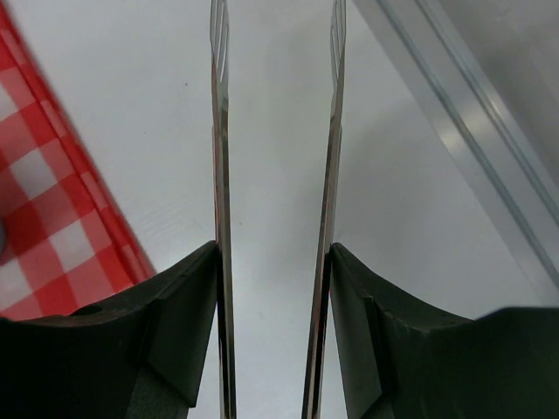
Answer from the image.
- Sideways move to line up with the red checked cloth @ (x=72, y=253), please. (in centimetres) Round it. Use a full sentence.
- Measured left/right from the fingertips, the red checked cloth sits 16 centimeters left.
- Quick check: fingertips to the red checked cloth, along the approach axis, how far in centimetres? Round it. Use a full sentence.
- The approach depth from the fingertips to the red checked cloth is about 6 centimeters.
